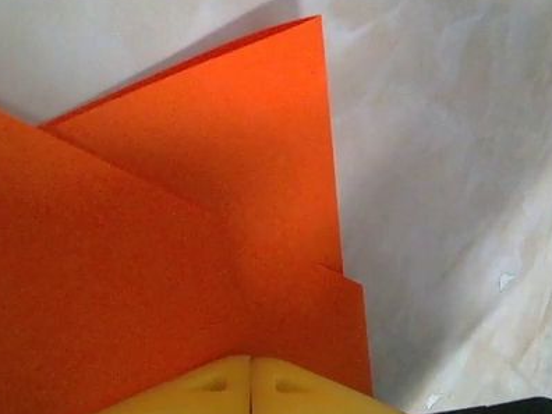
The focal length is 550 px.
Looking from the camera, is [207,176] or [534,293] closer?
[207,176]

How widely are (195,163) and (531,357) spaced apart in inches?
9.24

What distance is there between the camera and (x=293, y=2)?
0.271 feet

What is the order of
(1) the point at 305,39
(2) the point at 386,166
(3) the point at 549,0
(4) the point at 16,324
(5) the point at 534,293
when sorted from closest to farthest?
(4) the point at 16,324, (1) the point at 305,39, (2) the point at 386,166, (3) the point at 549,0, (5) the point at 534,293

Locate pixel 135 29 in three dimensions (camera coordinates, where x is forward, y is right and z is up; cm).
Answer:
(6.4, -1.7, 2.1)

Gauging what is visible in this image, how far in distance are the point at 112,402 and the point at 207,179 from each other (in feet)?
0.107

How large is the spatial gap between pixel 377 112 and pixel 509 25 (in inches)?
2.51

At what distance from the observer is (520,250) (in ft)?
0.667

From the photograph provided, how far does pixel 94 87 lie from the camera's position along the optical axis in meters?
0.062

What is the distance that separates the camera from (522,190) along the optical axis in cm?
18.8

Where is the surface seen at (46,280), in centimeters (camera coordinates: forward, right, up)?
(6.3, -2.7, -0.9)

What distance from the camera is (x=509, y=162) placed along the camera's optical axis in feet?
0.563

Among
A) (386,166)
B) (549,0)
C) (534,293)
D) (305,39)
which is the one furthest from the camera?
(534,293)

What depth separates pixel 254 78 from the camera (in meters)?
0.077

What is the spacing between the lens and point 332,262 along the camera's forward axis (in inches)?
4.11

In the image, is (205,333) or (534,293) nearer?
(205,333)

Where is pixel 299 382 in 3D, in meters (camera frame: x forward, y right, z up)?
(0.083, 0.003, -0.026)

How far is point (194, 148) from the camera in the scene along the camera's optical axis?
0.238 ft

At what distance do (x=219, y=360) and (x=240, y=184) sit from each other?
29mm

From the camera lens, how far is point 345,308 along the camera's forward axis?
111 mm

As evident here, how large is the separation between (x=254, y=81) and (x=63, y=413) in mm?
51
